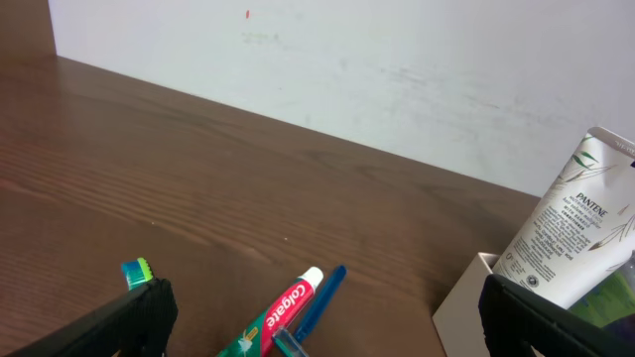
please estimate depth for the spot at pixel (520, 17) 48.9 cm
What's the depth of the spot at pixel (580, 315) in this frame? 22.5 cm
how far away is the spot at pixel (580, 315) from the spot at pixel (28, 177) 51.5 cm
